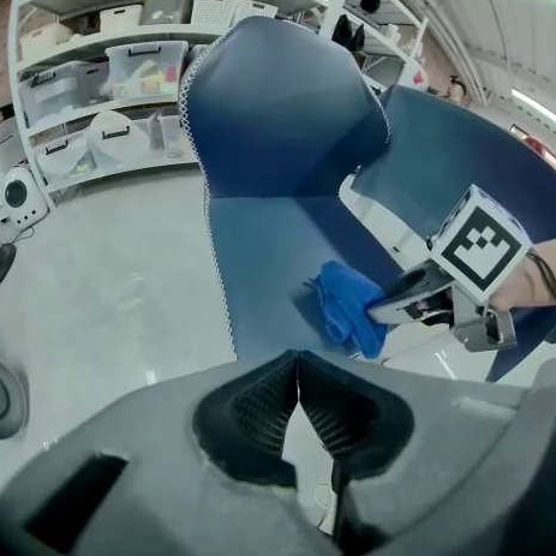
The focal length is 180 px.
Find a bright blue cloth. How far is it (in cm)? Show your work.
Location: (347, 305)
Edge pixels: (334, 340), (367, 277)
Apparent size = √((367 − 334)² + (340 − 277)²) = 71 px
Physical size ≈ 10.0 cm
Distance from the camera = focal length × physical size / apparent size = 180 × 10.0 / 71 = 25.4 cm
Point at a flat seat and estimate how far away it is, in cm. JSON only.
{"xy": [274, 259], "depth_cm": 31.4}
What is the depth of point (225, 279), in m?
0.269
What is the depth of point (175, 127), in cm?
83.5
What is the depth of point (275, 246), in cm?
33.4
